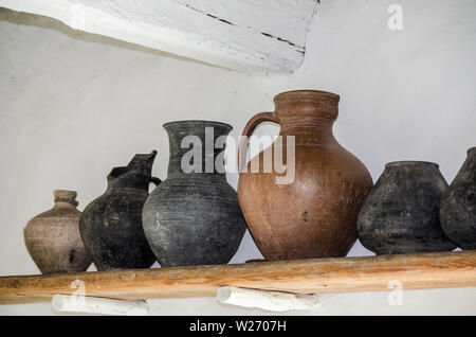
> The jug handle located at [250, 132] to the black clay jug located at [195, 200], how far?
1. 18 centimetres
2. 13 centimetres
1.
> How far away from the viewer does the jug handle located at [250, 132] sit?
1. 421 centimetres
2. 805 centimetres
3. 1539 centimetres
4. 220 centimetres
4.
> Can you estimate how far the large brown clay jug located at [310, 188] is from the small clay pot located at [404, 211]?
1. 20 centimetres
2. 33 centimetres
1.
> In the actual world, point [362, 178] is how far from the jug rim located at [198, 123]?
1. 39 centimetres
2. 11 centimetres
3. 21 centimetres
1.
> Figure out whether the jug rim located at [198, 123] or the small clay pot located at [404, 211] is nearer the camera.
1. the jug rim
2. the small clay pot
2.
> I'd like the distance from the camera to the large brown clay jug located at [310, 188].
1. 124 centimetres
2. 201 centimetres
2.
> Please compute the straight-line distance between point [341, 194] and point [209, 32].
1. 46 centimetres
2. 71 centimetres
1.
